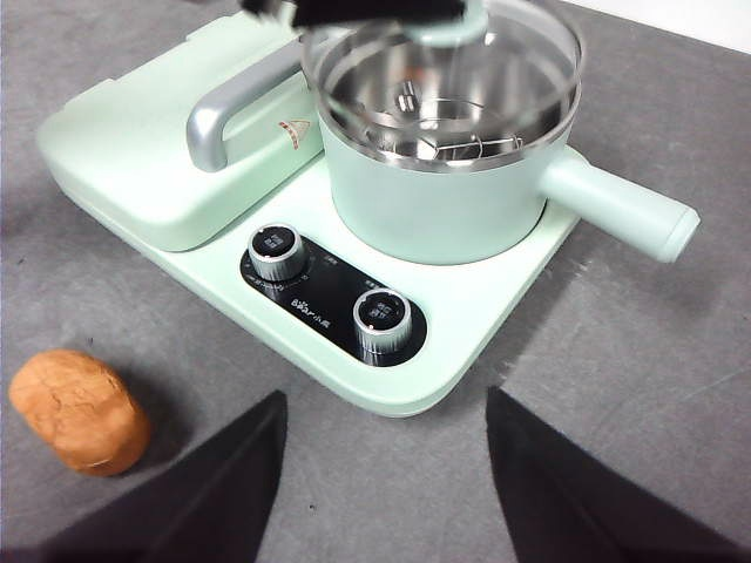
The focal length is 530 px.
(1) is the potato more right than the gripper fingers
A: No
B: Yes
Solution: A
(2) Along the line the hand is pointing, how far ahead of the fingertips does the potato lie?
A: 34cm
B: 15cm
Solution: B
